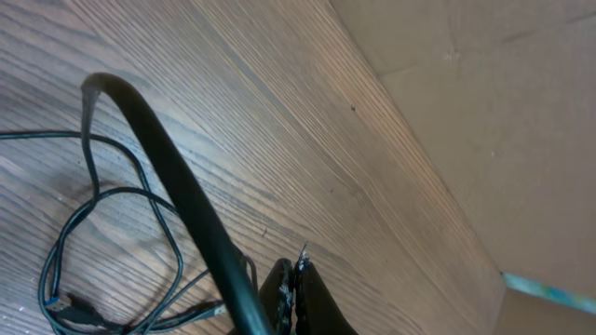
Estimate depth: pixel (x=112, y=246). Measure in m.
The depth is 0.269 m.
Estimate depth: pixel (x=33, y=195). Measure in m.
The depth is 0.237 m.
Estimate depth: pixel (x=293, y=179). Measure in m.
The depth is 0.387 m.
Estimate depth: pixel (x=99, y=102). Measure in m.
The depth is 0.260 m.
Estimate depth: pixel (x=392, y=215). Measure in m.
The depth is 0.510 m.
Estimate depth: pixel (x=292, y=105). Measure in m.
The depth is 0.382 m.
